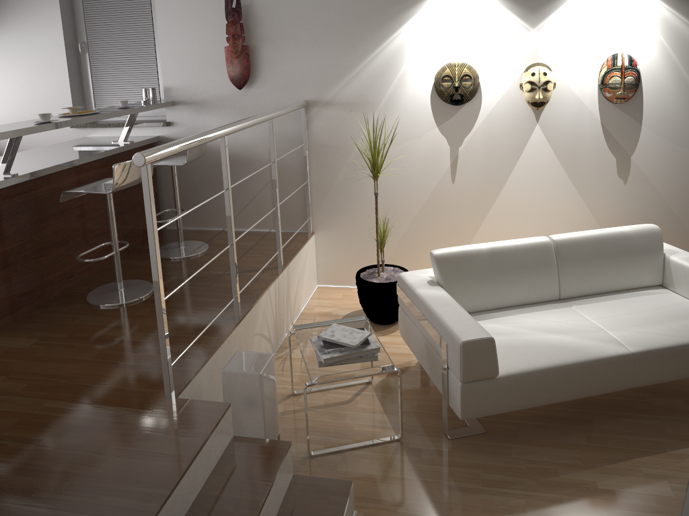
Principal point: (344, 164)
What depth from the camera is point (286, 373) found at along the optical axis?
3474 mm

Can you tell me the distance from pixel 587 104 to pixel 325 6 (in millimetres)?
1974

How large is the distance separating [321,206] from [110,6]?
239 cm

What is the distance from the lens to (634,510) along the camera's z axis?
2349 mm

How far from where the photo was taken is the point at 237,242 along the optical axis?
4489 millimetres

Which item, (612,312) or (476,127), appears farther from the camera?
(476,127)

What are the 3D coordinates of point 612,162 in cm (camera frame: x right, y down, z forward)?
(187, -1, 411)

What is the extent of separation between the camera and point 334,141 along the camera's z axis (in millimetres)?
4496

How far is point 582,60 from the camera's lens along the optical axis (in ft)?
13.2

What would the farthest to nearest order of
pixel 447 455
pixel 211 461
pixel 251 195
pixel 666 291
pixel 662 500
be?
pixel 251 195, pixel 666 291, pixel 447 455, pixel 662 500, pixel 211 461

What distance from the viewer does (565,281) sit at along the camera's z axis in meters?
3.38

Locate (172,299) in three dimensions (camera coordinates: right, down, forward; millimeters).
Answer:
(-1017, 803, 3486)

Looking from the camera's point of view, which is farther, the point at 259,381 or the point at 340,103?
the point at 340,103

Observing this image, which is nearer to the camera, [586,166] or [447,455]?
[447,455]

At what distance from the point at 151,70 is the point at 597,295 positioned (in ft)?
12.2

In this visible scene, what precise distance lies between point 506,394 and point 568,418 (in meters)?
0.52

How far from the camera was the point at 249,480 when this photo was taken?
2.18 m

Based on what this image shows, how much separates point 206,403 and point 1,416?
828mm

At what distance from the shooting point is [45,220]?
3.53 metres

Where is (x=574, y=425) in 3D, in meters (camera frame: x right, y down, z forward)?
(1.13, 1.28, 2.89)

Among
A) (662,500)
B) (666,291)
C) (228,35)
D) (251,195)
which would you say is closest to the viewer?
(662,500)

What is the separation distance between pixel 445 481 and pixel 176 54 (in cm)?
352

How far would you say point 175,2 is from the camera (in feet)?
14.9
